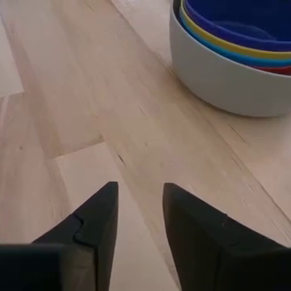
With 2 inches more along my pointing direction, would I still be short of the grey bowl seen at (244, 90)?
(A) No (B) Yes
B
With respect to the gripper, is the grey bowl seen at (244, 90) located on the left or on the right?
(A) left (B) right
B
